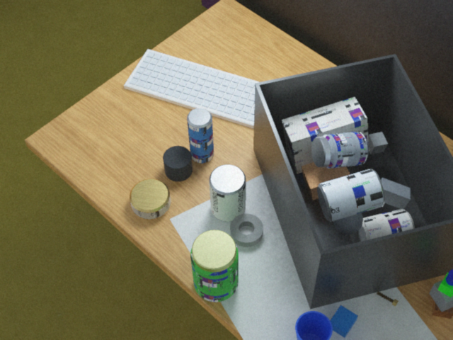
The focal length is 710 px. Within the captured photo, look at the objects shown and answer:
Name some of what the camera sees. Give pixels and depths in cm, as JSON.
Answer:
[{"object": "keyboard", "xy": [195, 87], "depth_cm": 167.6}, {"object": "block", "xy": [396, 193], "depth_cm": 140.5}]

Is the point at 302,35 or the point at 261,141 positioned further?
the point at 302,35

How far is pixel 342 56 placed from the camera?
5.699 ft

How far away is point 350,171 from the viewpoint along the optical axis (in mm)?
1546

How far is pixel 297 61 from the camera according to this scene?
1.74 metres

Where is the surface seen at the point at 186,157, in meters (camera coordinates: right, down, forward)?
(-0.086, -0.027, 1.516)

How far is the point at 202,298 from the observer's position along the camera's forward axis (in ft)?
4.53

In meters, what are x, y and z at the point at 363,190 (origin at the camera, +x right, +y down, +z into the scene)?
(0.251, 0.038, 1.296)

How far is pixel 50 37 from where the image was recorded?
3.00 metres

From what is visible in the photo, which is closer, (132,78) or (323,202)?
(323,202)

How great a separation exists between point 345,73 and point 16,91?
175.9cm

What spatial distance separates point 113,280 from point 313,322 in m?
1.17

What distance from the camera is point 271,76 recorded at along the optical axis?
1714 millimetres

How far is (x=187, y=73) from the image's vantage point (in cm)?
170.2

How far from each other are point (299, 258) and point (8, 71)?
1938 mm

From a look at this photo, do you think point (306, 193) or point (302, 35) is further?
point (302, 35)

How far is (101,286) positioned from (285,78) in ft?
3.94

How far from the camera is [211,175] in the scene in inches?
55.74
